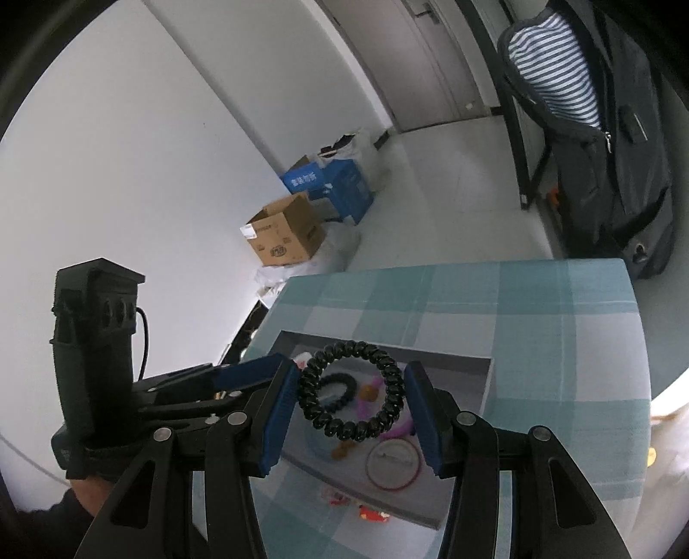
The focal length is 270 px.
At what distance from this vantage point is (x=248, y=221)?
108.2cm

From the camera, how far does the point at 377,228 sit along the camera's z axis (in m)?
1.185

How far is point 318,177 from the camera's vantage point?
1121 millimetres

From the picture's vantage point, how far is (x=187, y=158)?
81.0cm

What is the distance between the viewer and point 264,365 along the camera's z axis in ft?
0.599

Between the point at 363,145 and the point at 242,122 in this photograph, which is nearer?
the point at 242,122

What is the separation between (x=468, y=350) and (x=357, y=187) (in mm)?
1221

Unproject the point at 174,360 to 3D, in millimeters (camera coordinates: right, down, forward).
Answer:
(-693, 244, 849)

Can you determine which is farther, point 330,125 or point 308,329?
point 330,125

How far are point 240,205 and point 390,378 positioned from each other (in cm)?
114.3

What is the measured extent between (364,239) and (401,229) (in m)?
0.176

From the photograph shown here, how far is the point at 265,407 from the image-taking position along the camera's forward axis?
0.265 ft

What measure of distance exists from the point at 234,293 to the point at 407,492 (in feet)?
3.503

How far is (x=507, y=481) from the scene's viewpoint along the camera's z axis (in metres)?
0.120

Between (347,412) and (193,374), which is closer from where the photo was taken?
(193,374)

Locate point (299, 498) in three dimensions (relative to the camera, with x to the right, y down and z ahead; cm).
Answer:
(-4.5, 17.2, 17.7)

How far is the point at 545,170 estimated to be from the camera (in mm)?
865
